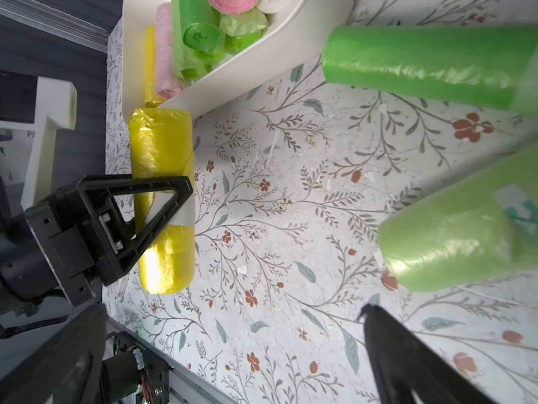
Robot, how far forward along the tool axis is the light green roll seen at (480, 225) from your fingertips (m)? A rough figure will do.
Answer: 0.05 metres.
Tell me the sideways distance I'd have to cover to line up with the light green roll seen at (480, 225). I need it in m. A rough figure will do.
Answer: Right 0.12 metres.
